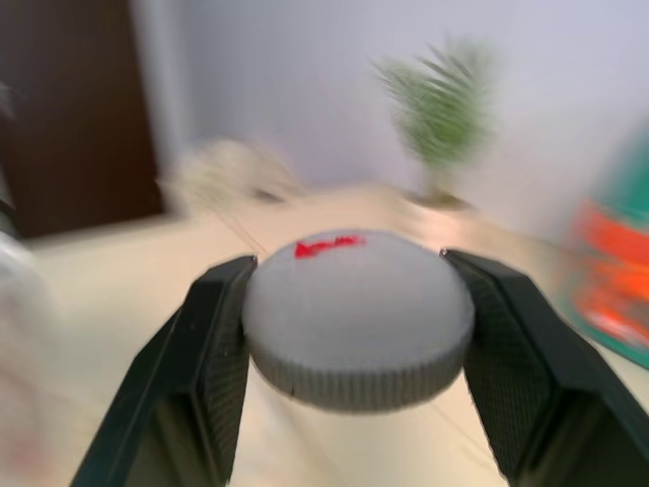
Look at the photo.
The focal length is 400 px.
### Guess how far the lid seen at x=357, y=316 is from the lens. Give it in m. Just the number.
0.076

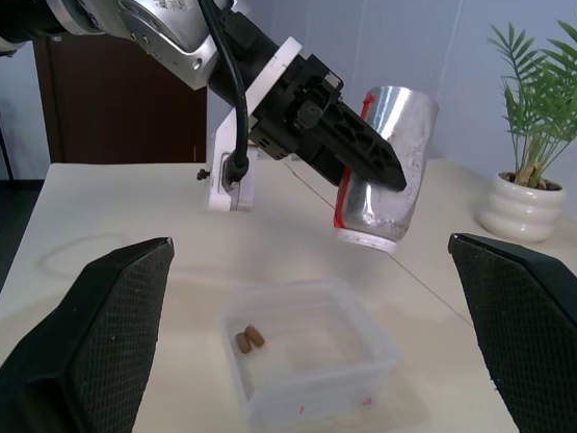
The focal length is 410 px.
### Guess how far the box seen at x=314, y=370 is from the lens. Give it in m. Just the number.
0.302

